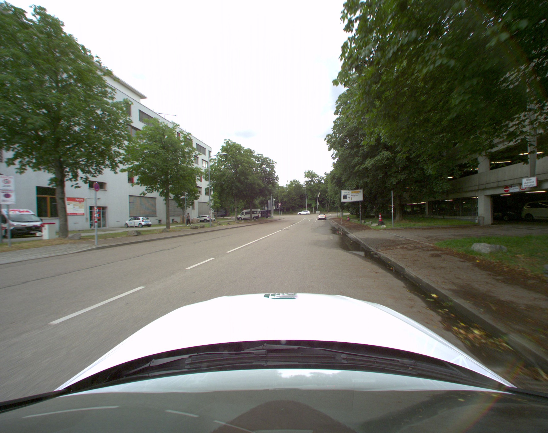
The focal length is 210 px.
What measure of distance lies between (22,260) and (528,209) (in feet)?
103

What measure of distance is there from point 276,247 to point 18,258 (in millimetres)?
9284

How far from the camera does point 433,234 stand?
11598mm

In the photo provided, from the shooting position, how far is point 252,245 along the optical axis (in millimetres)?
10265

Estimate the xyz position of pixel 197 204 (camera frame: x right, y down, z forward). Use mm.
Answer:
(-19974, -2764, 51017)

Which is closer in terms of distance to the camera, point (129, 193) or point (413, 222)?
point (413, 222)

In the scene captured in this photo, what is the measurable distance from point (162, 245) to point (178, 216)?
122 ft

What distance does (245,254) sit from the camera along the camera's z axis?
25.9 feet

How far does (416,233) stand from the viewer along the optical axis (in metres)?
12.6

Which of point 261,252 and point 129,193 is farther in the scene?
point 129,193

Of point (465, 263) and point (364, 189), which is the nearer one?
point (465, 263)

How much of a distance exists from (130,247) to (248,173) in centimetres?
2587

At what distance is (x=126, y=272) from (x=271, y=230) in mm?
13914

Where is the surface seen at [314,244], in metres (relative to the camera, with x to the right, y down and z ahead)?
(1.87, 1.48, 10.48)

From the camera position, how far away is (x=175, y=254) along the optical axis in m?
7.88

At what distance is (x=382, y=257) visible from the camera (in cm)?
725

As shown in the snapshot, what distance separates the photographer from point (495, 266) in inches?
204

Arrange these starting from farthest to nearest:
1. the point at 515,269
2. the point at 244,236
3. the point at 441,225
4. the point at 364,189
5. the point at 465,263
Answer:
1. the point at 364,189
2. the point at 441,225
3. the point at 244,236
4. the point at 465,263
5. the point at 515,269

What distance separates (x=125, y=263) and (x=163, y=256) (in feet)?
3.98

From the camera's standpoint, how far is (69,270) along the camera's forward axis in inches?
223

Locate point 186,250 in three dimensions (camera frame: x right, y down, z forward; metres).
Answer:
(-3.93, 1.47, 8.81)

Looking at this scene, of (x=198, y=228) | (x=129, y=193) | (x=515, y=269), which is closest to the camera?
(x=515, y=269)

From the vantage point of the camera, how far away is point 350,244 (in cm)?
2957
